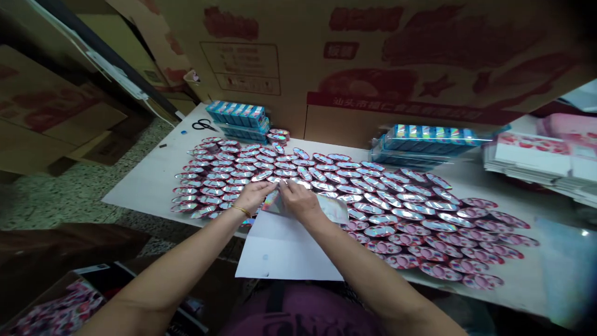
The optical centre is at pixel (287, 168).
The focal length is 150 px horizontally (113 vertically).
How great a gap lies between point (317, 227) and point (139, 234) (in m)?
1.67

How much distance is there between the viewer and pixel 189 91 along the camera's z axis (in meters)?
0.80

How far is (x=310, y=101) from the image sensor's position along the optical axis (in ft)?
1.64

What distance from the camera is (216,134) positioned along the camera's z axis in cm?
77.5

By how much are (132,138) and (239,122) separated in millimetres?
2178

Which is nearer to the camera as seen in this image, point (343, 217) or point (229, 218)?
point (229, 218)

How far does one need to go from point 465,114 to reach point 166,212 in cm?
108.4

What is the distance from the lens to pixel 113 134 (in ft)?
5.17

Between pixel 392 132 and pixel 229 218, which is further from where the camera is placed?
pixel 392 132

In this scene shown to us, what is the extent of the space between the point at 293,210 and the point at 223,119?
54.3cm

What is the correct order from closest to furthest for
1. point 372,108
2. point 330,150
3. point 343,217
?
1. point 343,217
2. point 372,108
3. point 330,150

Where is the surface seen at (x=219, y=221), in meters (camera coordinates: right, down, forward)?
(-0.120, 0.123, 0.260)

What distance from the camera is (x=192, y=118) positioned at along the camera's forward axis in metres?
0.83

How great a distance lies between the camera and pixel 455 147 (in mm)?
440

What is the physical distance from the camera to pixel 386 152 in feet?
1.67

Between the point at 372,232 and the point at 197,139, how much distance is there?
904 millimetres

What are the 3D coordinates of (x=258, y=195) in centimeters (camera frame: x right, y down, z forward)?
(-6.0, 7.1, 29.6)

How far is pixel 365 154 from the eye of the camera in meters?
0.64

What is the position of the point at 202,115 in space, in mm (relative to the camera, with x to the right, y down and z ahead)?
(-489, -405, 836)

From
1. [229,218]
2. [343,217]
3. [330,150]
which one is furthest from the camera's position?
[330,150]

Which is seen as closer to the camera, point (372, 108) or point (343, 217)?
point (343, 217)

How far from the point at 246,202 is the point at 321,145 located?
526 mm

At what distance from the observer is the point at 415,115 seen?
1.499 ft
